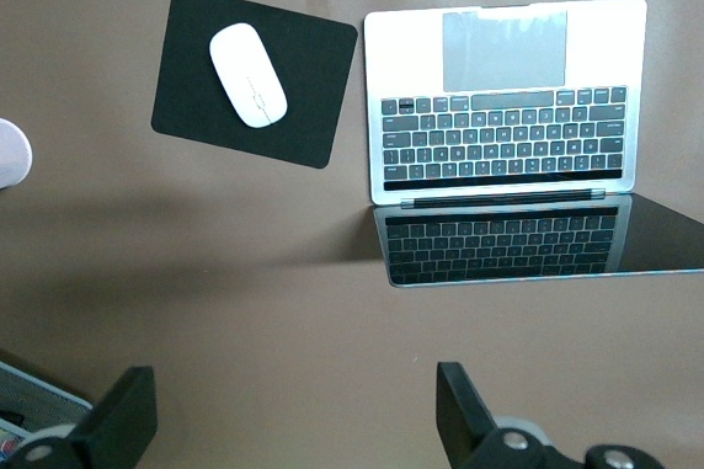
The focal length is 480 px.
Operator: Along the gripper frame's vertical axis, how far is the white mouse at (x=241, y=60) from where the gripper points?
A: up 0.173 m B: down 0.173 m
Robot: A
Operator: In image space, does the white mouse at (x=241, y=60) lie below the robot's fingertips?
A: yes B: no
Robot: B
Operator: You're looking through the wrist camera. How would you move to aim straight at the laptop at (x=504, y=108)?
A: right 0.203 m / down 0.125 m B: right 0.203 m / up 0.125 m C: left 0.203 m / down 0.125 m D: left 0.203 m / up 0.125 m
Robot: B
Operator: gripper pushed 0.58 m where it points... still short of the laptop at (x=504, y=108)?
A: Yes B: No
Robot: B
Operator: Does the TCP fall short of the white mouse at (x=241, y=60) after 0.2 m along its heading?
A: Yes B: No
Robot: A
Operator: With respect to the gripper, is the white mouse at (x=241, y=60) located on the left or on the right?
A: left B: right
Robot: A
